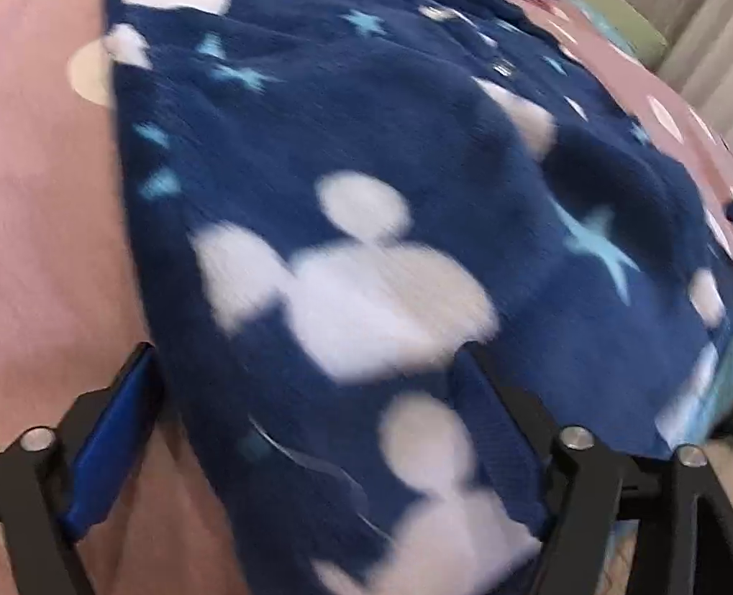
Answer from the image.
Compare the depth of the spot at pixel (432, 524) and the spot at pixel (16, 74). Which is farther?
the spot at pixel (16, 74)

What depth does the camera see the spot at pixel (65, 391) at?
9.4 cm

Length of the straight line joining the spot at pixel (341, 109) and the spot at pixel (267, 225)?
5.9 cm

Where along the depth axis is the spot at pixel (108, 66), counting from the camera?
15.3 cm

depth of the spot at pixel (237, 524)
9.3 cm

